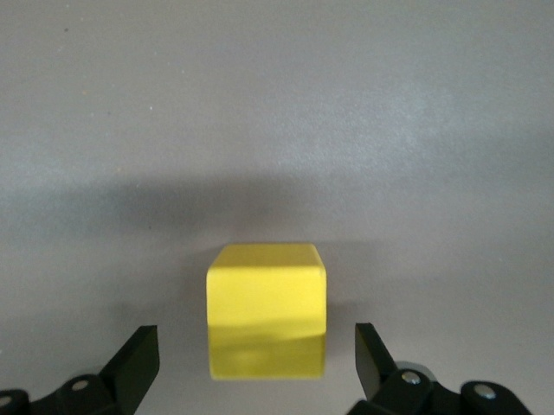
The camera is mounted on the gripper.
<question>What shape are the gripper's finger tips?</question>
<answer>Angular and wedge-like</answer>
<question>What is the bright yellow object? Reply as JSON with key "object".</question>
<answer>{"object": "block"}</answer>
<question>Not the pixel distance, the real one: how far is the spot at (434, 318) from the spot at (278, 54) in inches?</question>
<answer>Roughly 6.8 inches.</answer>
<question>Estimate the camera's range to the spot at (338, 235). Use inches.</question>
<answer>Roughly 7.4 inches.</answer>
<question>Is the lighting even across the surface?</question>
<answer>No, there are soft shadows</answer>
